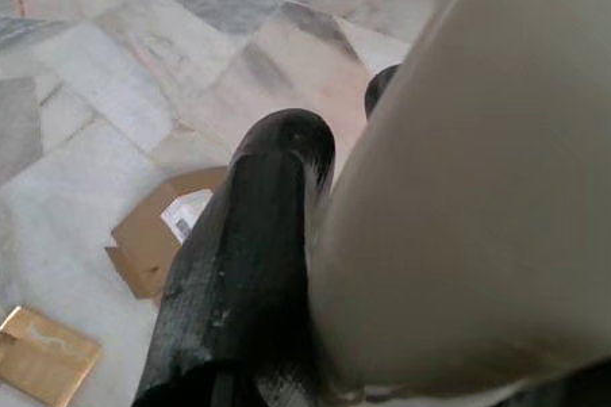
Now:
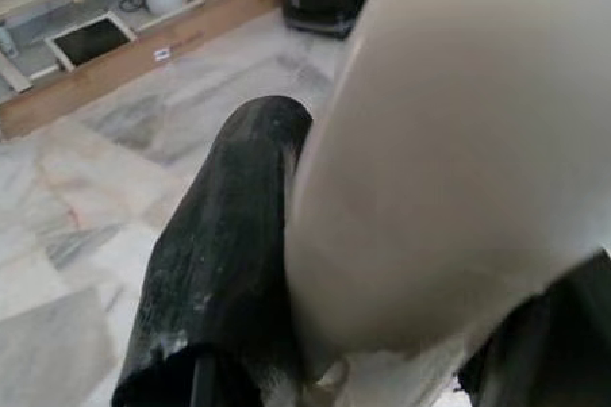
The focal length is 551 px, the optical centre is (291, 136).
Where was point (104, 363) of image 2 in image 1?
[32, 151]
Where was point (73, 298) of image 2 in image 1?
[7, 84]
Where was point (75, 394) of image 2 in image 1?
out of view
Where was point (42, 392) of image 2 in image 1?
out of view
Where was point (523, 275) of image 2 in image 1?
moved
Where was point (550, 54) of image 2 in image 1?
out of view
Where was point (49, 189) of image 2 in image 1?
out of view
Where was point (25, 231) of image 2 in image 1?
out of view
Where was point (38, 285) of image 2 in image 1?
out of view
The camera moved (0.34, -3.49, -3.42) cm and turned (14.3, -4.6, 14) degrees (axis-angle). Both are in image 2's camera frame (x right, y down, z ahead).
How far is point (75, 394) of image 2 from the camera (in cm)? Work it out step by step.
Match in image 1: out of view, so can't triangulate
Depth: about 90.3 cm
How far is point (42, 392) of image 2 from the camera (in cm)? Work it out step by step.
Match in image 1: out of view, so can't triangulate
Depth: about 91.2 cm
